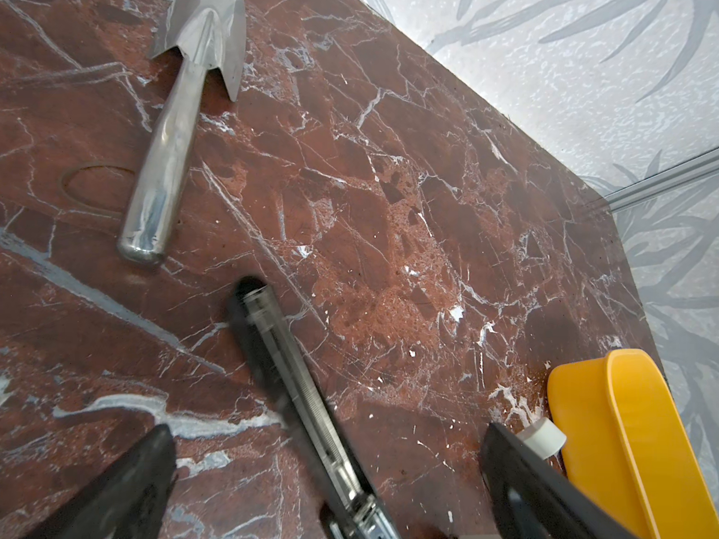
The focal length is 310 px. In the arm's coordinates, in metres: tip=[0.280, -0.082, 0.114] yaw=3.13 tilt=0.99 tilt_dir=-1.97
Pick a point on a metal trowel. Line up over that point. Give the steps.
Metal trowel: pixel (204, 25)
Where the gripper would land: (229, 430)
Offset right in the picture ~ -0.058 m
Offset up in the picture ~ 0.248 m
Picture right, in the arm's axes = (cos(yaw), sin(yaw)) = (cos(3.13), sin(3.13)) = (-1.000, 0.012)
Picture up, in the arm's axes = (-sin(yaw), cos(yaw)) = (-0.012, -1.000)
Move = offset right * picture right + offset up * picture up = -0.058 * (-1.000, 0.012) + 0.248 * (-0.012, -1.000) = (0.055, -0.249) m
New position = tip + move = (0.280, -0.082) + (0.055, -0.249) = (0.335, -0.331) m
Distance to move = sqrt(0.055**2 + (-0.249)**2) = 0.255 m
Already lined up (within 0.02 m)? 0.255 >= 0.02, so no
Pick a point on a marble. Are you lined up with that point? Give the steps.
Marble: pixel (436, 251)
Where the gripper would land: (229, 430)
Offset right in the picture ~ 0.195 m
Offset up in the picture ~ 0.152 m
Picture right, in the arm's axes = (cos(yaw), sin(yaw)) = (cos(3.13), sin(3.13)) = (-1.000, 0.012)
Picture up, in the arm's axes = (-sin(yaw), cos(yaw)) = (-0.012, -1.000)
Move = offset right * picture right + offset up * picture up = 0.195 * (-1.000, 0.012) + 0.152 * (-0.012, -1.000) = (-0.197, -0.150) m
New position = tip + move = (0.280, -0.082) + (-0.197, -0.150) = (0.083, -0.232) m
Distance to move = sqrt((-0.197)**2 + (-0.150)**2) = 0.248 m
Lined up (within 0.02 m)? 0.248 >= 0.02, so no
